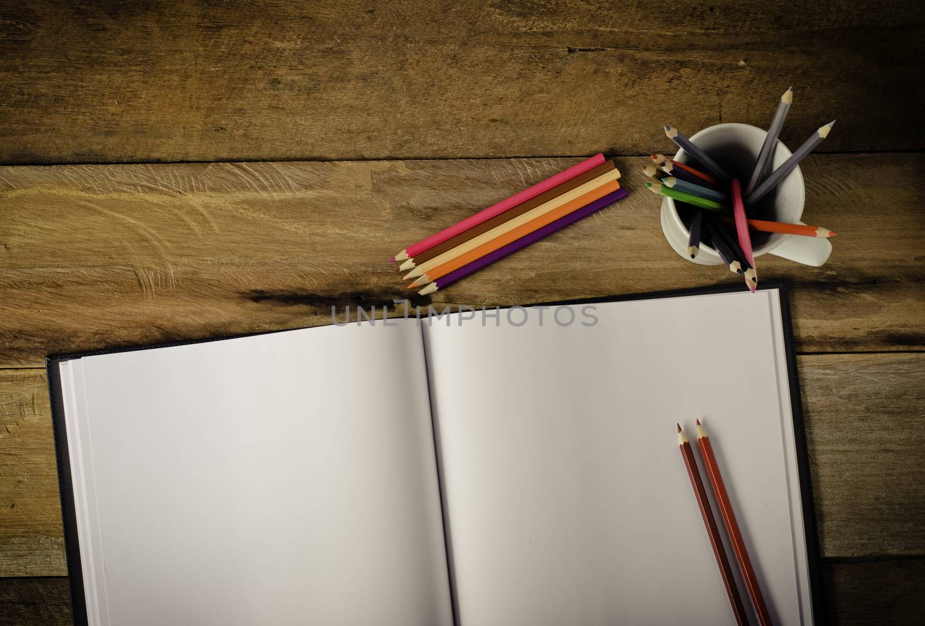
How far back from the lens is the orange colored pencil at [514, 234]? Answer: 19.5 inches
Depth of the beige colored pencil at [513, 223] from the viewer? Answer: 19.5 inches
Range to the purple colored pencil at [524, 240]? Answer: 19.6 inches
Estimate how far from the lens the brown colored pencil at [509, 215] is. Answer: 19.7 inches
